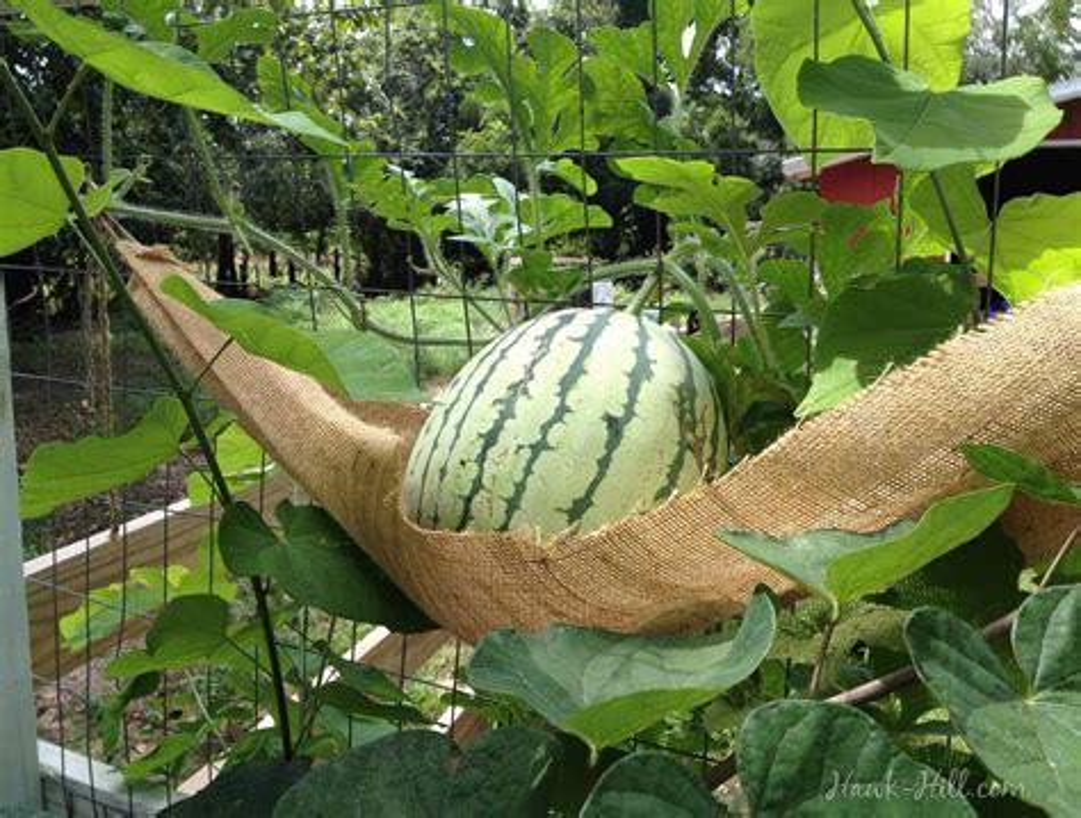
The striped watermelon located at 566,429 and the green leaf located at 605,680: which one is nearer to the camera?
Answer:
green leaf
